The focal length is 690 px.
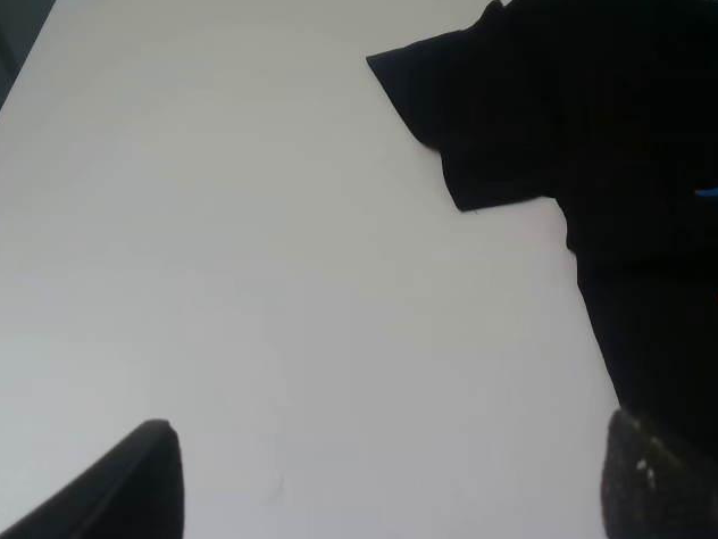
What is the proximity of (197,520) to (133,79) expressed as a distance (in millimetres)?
333

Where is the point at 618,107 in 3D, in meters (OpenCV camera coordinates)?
(0.194, -0.121, 0.521)

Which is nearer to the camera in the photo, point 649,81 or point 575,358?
point 575,358

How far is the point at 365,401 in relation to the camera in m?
0.381

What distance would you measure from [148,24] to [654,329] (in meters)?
0.440

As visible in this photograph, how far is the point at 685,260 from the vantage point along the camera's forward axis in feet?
1.467

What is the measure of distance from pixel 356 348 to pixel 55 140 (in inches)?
10.31

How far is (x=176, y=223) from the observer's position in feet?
1.465

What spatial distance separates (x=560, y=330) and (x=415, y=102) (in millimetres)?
209

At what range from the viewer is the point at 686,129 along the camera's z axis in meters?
0.512

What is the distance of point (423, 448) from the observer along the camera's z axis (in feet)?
1.207

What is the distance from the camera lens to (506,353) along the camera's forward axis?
403 mm

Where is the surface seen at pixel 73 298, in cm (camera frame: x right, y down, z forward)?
(-16.9, 1.7, 41.1)

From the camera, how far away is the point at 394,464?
0.362 meters

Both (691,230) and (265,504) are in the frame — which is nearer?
(265,504)

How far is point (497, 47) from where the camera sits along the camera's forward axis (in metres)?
0.558

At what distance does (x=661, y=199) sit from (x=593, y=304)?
0.105 m

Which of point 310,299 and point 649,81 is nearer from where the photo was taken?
point 310,299

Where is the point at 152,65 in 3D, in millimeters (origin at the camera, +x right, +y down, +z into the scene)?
(-158, -156, 531)

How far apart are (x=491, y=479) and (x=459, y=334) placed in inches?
3.36

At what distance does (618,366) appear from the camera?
40.1 centimetres
